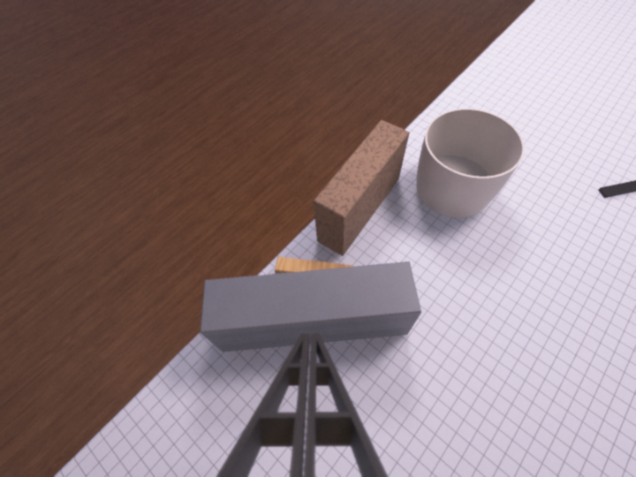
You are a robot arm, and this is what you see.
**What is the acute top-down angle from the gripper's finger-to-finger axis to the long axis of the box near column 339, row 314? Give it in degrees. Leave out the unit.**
4

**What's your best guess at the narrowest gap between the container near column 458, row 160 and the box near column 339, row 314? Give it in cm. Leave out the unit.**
8

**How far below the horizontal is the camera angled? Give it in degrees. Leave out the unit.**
60

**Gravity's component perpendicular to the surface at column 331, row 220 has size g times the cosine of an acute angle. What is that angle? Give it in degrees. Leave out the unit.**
90

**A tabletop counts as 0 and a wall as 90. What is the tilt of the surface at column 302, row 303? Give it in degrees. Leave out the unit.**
0

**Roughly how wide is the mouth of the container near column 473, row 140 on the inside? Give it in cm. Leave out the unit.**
7

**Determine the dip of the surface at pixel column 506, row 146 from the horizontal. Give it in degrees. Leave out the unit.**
89

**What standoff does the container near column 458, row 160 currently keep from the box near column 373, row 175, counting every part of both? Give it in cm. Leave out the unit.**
1

